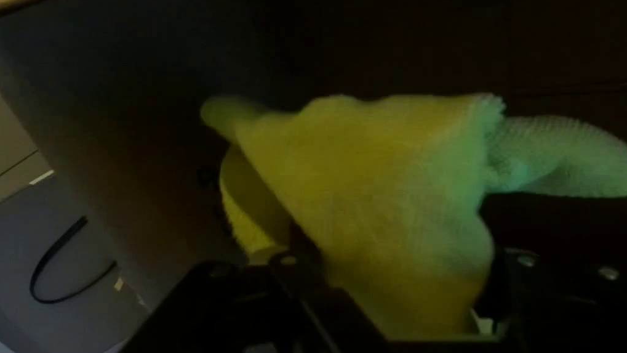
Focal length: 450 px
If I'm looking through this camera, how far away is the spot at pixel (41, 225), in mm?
787 millimetres.
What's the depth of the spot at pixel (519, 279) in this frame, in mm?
115 millimetres.
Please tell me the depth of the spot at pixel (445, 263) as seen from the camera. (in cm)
14.3 centimetres.
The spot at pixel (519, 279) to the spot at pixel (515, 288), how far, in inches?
0.4 inches.
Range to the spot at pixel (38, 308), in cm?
79.7 centimetres.
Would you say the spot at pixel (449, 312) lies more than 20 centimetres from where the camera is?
No.
